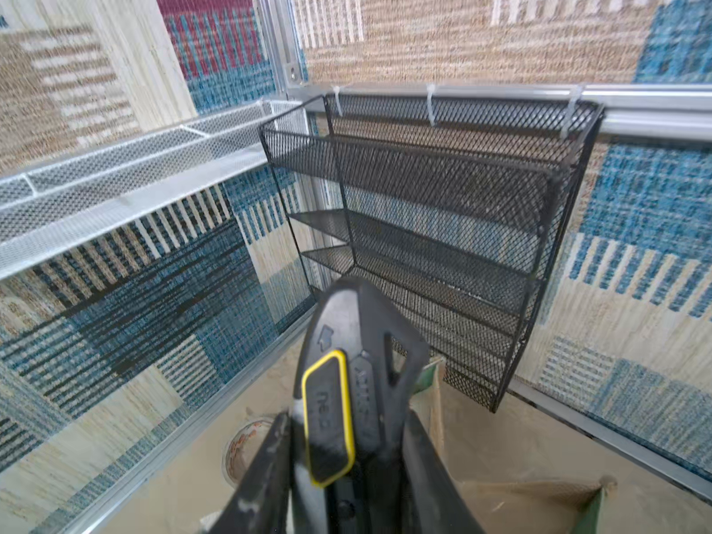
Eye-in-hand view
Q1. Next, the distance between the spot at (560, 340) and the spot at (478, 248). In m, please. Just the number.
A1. 0.162

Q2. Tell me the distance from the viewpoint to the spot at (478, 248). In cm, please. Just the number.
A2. 44.0

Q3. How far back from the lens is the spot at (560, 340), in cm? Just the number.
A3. 43.0

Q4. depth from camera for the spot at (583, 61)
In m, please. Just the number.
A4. 0.270

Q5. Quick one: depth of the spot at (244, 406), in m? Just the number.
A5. 0.510

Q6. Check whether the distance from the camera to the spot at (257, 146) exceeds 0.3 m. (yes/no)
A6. Yes

